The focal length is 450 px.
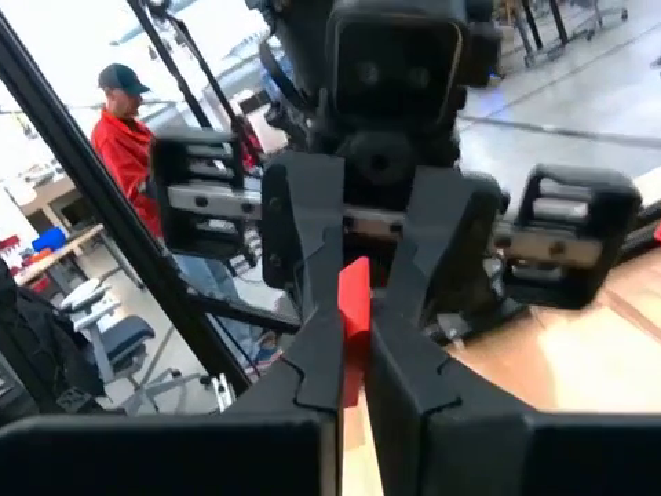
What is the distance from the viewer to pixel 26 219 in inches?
179.46

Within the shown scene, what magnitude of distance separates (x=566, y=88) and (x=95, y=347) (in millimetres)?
4734

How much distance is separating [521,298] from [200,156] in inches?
5.83

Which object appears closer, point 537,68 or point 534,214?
point 534,214

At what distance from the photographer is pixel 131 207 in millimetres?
557

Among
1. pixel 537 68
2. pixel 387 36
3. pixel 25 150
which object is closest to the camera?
pixel 387 36

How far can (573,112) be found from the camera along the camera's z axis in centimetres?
384.8

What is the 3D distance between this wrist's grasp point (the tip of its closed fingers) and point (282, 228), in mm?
70

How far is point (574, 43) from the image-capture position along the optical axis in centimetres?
545.9

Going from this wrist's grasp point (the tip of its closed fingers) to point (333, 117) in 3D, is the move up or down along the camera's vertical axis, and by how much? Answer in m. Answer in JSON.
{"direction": "up", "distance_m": 0.071}

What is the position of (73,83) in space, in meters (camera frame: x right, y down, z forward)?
(-2.376, -1.522, 4.017)

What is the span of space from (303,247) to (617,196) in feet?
0.373

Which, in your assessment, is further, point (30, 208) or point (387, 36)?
point (30, 208)

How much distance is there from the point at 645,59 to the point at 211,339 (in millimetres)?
4897

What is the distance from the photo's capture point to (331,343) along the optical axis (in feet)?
0.263

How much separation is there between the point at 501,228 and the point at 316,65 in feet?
0.413

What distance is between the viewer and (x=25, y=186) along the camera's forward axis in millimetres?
4564

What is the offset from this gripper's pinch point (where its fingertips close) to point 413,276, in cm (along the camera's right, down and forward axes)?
(1.9, -0.9, 2.6)

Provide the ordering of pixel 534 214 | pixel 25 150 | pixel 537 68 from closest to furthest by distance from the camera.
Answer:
pixel 534 214 < pixel 25 150 < pixel 537 68

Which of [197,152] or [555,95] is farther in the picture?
[555,95]

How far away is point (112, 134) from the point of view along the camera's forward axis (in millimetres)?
1993

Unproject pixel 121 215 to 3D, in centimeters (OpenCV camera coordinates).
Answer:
(-26.0, -4.0, 54.7)

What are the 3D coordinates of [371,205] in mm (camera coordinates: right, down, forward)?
(16, -17, 184)

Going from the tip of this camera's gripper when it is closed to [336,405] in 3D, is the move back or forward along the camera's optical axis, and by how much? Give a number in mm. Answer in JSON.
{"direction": "back", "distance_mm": 49}

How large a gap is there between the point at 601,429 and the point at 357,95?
16.0 cm

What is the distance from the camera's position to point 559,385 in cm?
48.2

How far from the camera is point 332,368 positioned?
0.071m
